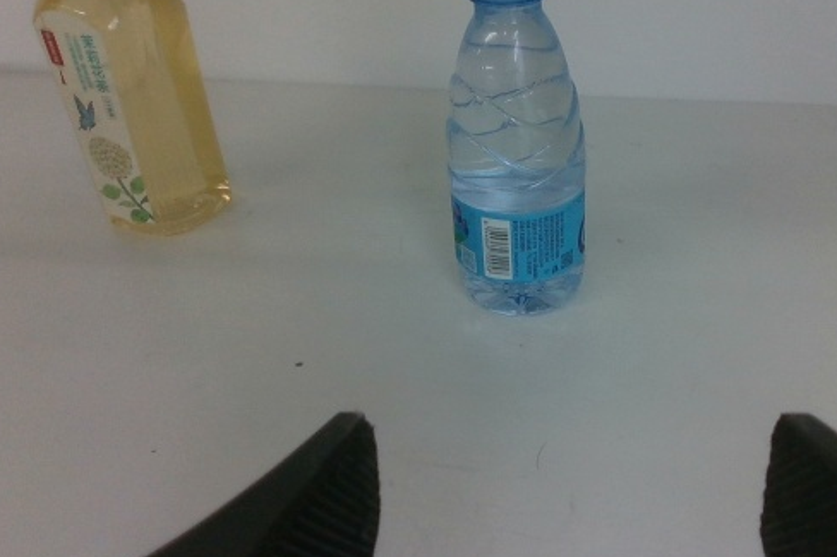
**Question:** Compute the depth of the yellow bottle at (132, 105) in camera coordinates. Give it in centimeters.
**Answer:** 41.5 centimetres.

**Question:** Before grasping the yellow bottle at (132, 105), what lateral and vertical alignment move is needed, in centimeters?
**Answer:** Left 22.0 centimetres, then up 0.4 centimetres.

